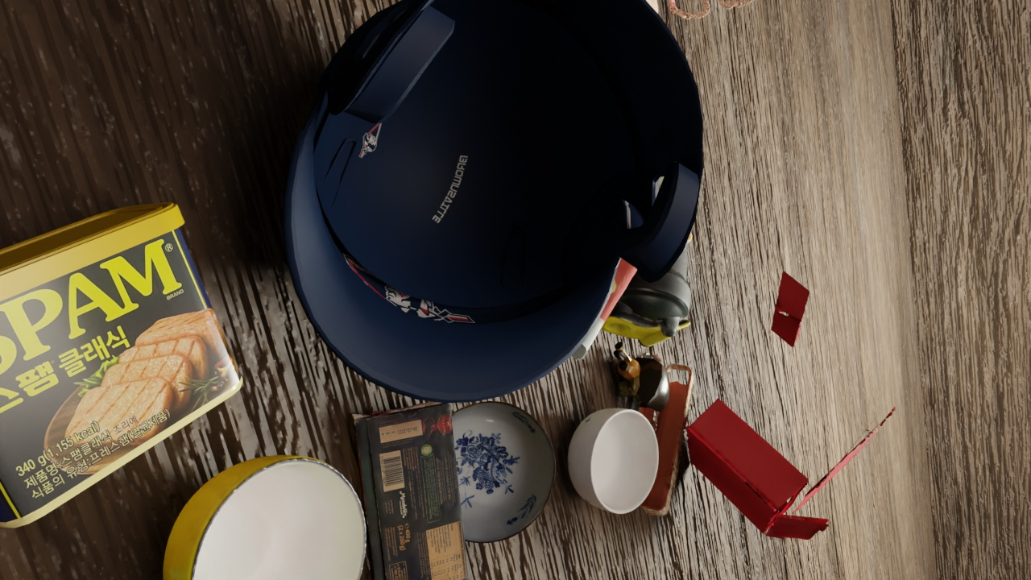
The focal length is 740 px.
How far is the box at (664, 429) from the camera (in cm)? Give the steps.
Endpoints: (674, 363), (649, 514)
True size ≈ 17.9 cm
Apparent size = √((674 - 649)² + (514 - 363)²) = 153 px
Distance = focal length · true size / apparent size = 740 · 17.9 / 153 = 86.6 cm
